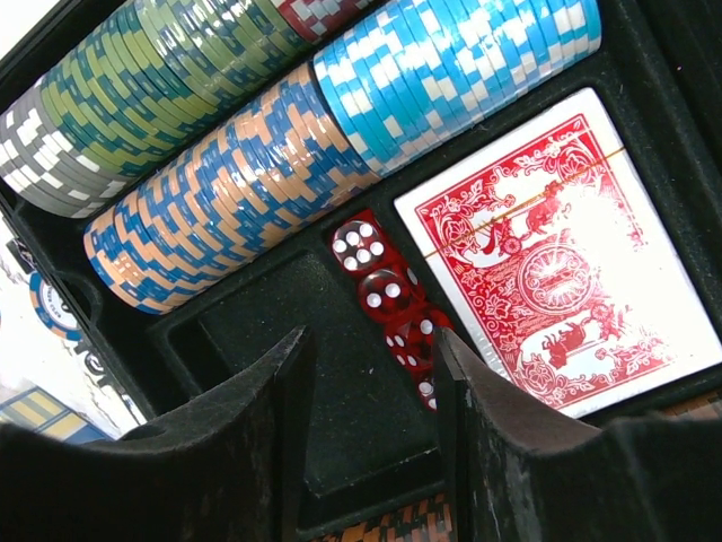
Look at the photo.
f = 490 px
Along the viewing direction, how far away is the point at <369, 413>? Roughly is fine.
193 mm
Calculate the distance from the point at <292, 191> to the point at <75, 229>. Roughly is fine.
90 mm
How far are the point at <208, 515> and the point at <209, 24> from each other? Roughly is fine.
119 mm
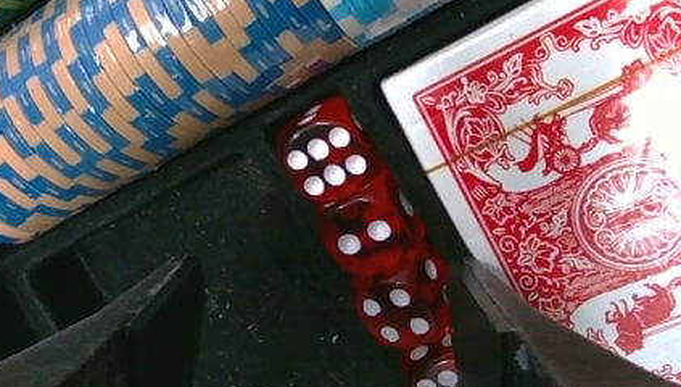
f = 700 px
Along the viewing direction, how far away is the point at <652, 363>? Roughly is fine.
140 mm
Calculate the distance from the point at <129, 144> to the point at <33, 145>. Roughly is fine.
18 mm
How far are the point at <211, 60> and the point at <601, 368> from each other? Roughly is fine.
80 mm
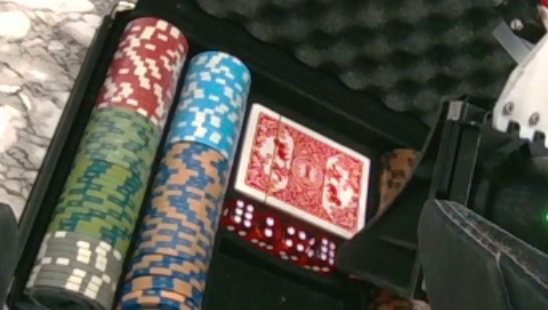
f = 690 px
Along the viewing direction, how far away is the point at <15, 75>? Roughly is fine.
386 mm
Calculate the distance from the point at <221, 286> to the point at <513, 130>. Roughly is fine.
175 mm
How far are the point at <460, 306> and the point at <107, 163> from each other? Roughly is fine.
244 mm
